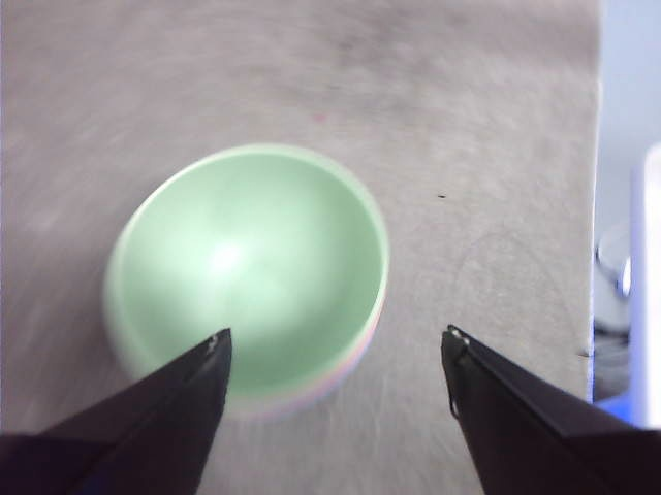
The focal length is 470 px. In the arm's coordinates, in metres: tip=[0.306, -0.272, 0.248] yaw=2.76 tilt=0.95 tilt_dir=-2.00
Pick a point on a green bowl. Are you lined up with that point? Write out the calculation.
Green bowl: pixel (248, 272)
Going straight down, the gripper lands at: (319, 464)
Gap right in the picture: about -0.052 m
Gap up in the picture: about 0.111 m
Picture right, in the arm's axes = (cos(yaw), sin(yaw)) = (cos(2.76), sin(2.76)) = (-0.928, 0.372)
Picture up, in the arm's axes = (-sin(yaw), cos(yaw)) = (-0.372, -0.928)
Move = gap right * picture right + gap up * picture up = -0.052 * (-0.928, 0.372) + 0.111 * (-0.372, -0.928) = (0.007, -0.122) m
New position = tip + move = (0.306, -0.272) + (0.007, -0.122) = (0.313, -0.394) m
Distance to move = sqrt(0.007^2 + (-0.122)^2) = 0.122 m
Lined up (within 0.02 m)? 0.122 >= 0.02, so no
